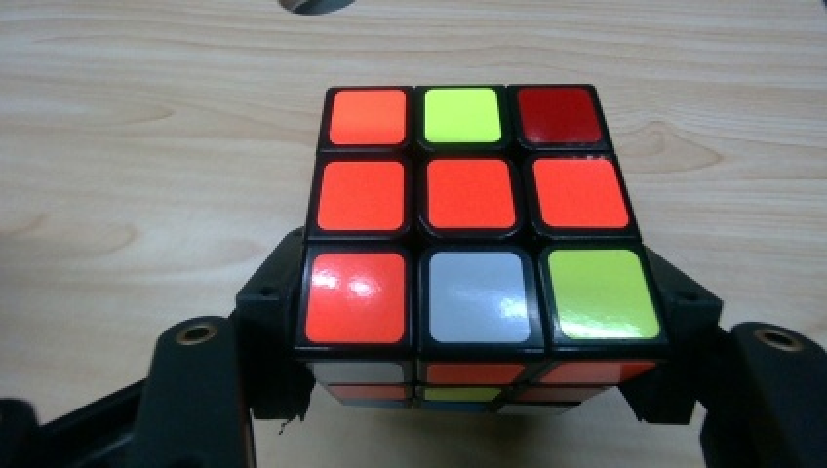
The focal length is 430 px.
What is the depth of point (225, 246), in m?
0.15
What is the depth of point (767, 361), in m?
0.06
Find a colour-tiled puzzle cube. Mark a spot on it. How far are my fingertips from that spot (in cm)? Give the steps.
Where the fingertips would meet: at (446, 258), depth ≈ 11.2 cm
Colour-tiled puzzle cube: at (480, 303), depth ≈ 6.4 cm
Forward = object depth − fingertip depth = 6.4 − 11.2 = -4.8 cm
Right of the fingertips ≈ 0.1 cm
Down from the fingertips ≈ 0.4 cm
Straight-line distance = √(forward² + right² + down²) = √((-4.8)² + 0.1² + 0.4²) = 4.8 cm
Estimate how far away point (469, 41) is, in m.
0.20
